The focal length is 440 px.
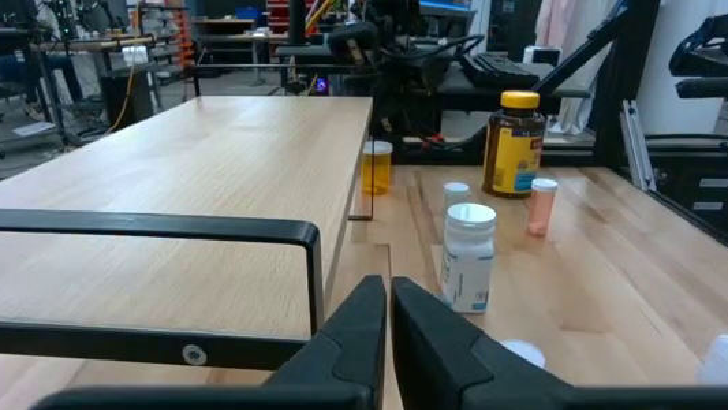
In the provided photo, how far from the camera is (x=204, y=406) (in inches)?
1.33

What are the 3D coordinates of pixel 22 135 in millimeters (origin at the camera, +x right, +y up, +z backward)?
(-2190, 443, -2743)

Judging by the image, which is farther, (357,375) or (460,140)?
(460,140)

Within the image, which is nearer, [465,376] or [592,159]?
[465,376]

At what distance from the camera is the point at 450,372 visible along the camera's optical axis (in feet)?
0.205

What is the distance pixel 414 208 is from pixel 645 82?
0.486 meters

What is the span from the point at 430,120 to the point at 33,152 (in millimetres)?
2886

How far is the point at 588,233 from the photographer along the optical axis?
400 millimetres

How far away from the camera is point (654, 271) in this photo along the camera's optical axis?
0.348m

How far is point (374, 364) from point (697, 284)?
14.42 inches

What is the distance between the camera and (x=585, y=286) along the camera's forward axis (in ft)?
1.087

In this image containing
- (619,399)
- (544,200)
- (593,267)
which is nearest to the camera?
(619,399)

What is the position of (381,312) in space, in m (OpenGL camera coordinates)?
(0.003, -0.020, -0.084)

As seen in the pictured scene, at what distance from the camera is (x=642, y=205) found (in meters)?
0.449

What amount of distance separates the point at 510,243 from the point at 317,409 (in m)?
0.371

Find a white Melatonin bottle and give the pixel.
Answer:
(467, 253)

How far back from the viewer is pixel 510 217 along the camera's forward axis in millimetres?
426

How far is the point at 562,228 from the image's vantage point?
40.5 cm
